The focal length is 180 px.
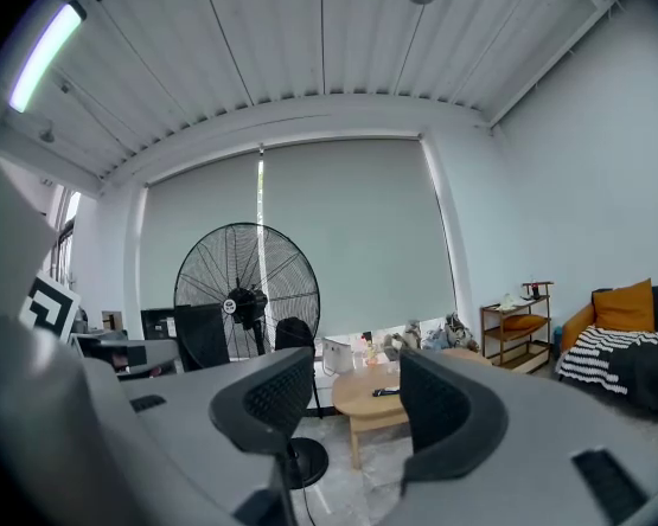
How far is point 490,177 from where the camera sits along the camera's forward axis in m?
1.301

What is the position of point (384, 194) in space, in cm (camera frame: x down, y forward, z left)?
(-63.6, 153.9, -50.4)

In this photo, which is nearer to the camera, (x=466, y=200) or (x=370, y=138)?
(x=466, y=200)

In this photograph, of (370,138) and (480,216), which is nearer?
(480,216)

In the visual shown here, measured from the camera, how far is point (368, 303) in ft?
4.782

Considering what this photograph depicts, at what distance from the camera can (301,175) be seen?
1.601 m

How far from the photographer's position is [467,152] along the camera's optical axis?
4.412 feet

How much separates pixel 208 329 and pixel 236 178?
1.428 m

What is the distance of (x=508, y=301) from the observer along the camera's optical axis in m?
1.001

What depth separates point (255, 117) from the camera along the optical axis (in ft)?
4.651

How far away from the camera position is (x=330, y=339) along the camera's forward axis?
1.454m

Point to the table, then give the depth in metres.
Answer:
[372, 395], 0.798 metres

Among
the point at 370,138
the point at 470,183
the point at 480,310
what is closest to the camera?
the point at 480,310

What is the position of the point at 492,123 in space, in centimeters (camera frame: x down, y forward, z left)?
(-169.0, 126.2, -186.3)

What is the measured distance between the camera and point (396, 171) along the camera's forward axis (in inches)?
61.42

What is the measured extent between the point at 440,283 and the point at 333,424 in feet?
4.843

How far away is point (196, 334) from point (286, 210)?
1.180 meters

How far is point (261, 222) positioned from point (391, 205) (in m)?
1.193
